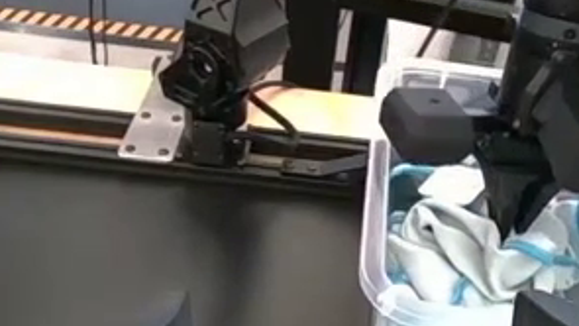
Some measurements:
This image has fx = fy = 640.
<question>Depth of point (x=244, y=179) from the viewer, in mm? Answer in a sentence.</question>
<answer>I'd say 578 millimeters.</answer>
<question>Estimate the camera's range to point (x=415, y=75). Answer in mm. Answer in a sentence.</question>
<answer>I'd estimate 470 millimeters.</answer>
<question>Do you think point (x=578, y=317) or point (x=483, y=291) is closer to the camera? Answer in a sentence.</question>
<answer>Point (x=578, y=317) is the nearer one.</answer>
<question>Report the point-to-point distance between point (x=126, y=275) and point (x=483, y=291). Answer in mm. Answer in a sentence.</question>
<answer>I get 268 millimeters.</answer>
<question>How far does point (x=126, y=275) lie from the point of view of this shot, in mm? Tell me briefly.</question>
<answer>Looks like 491 millimeters.</answer>
